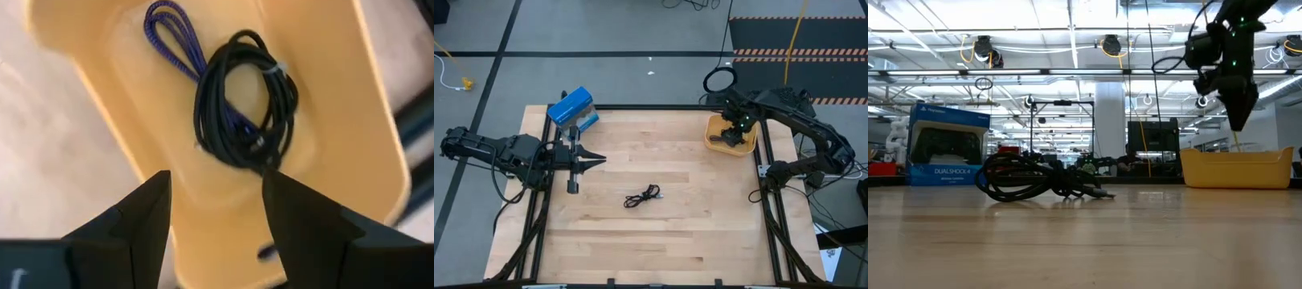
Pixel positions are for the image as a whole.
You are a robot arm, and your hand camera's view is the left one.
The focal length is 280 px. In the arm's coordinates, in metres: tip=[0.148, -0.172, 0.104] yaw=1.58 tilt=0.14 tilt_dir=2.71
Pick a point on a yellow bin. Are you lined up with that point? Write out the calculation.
Yellow bin: pixel (346, 87)
Going straight down, the gripper lands at: (194, 127)
Gap right in the image: about 0.086 m
Gap up in the image: about 0.030 m
Image right, in the arm's axes = (cos(yaw), sin(yaw)) = (cos(1.58), sin(1.58)) = (-0.009, 1.000)
Image up, in the arm's axes = (-sin(yaw), cos(yaw)) = (-1.000, -0.009)
Move = gap right * image right + gap up * image up = 0.086 * (-0.009, 1.000) + 0.030 * (-1.000, -0.009) = (-0.031, 0.086) m
New position = tip + move = (0.148, -0.172) + (-0.031, 0.086) = (0.117, -0.086) m
Length of the move = sqrt((-0.031)^2 + 0.086^2) = 0.091 m
Lined up (within 0.02 m)? 0.091 >= 0.02, so no
